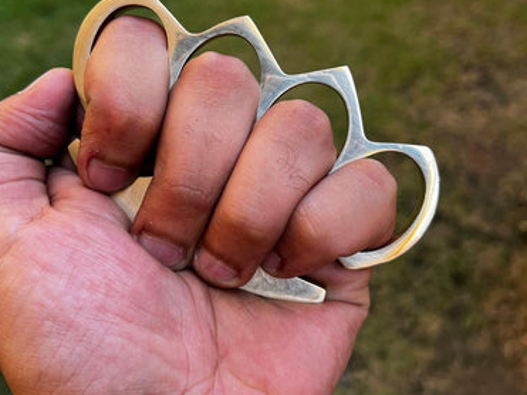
The brass knuckle duster appears at a camera distance of 259 millimeters.
Judging by eye, the point at x=365, y=196 is 248 millimeters from the camera.
Measured point to point, the point at x=31, y=367 and the brass knuckle duster located at x=267, y=100 are 91 millimeters apart.
